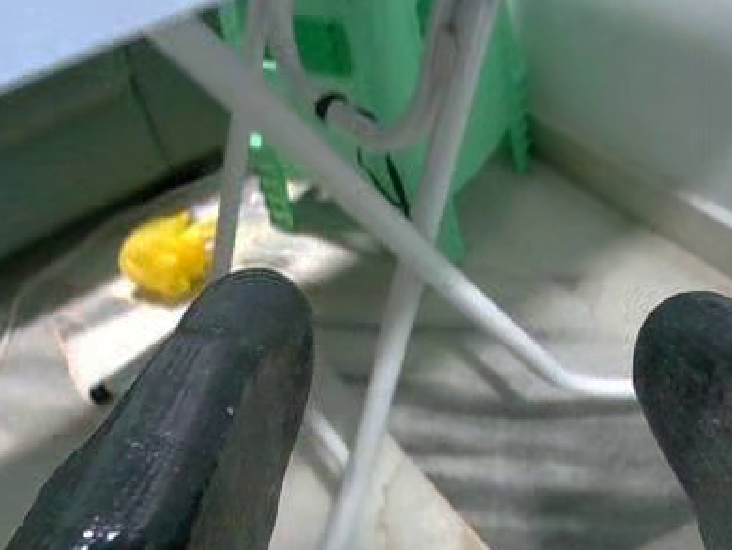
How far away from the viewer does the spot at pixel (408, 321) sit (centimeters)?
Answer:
66 cm.
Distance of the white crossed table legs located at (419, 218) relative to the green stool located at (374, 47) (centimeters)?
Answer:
28 cm.
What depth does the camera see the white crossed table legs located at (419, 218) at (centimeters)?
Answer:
61 cm.
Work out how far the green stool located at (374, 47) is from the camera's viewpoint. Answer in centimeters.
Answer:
81 cm.
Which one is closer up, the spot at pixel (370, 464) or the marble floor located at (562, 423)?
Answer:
The spot at pixel (370, 464).
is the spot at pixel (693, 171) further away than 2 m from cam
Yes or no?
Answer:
No.
